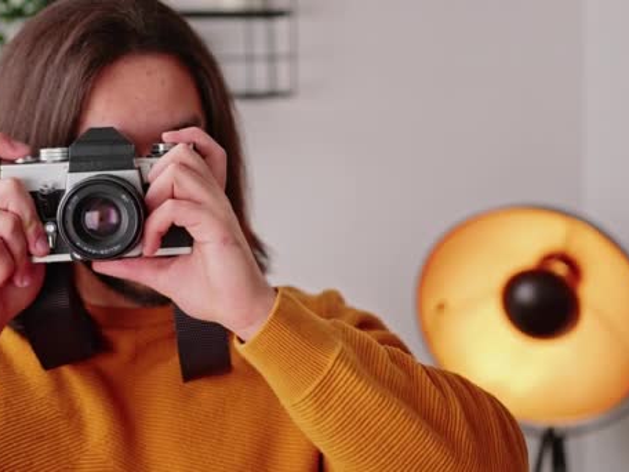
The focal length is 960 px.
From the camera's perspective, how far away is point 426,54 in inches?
73.2

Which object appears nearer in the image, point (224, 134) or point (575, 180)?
point (224, 134)

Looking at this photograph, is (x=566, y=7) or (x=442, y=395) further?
(x=566, y=7)

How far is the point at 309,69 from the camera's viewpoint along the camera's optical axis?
5.83ft

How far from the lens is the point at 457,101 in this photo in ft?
6.20

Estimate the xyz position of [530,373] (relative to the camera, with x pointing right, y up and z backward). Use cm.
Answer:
(34, -21, -150)

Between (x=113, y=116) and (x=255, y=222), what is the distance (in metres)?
0.84

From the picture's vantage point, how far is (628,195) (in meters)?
1.86

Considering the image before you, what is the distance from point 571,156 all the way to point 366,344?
4.16 ft

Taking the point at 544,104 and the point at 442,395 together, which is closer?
the point at 442,395

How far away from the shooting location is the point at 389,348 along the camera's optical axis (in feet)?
2.97

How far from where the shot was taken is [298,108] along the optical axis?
1769 millimetres

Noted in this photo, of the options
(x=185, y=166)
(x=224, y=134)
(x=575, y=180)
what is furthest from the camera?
(x=575, y=180)

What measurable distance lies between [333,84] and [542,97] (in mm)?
460

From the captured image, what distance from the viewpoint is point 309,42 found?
177 cm

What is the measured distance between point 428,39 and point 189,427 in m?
1.13

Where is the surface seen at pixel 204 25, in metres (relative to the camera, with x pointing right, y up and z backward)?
(-0.20, 0.38, -1.71)

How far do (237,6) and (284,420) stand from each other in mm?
954

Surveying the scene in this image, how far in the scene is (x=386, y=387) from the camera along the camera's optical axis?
837 mm

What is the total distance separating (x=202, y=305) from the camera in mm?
861

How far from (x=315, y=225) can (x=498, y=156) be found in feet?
1.37

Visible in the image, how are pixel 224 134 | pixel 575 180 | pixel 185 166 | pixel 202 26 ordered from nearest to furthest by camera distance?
pixel 185 166
pixel 224 134
pixel 202 26
pixel 575 180

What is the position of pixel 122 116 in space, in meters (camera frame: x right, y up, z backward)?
(-0.19, 0.12, -0.93)
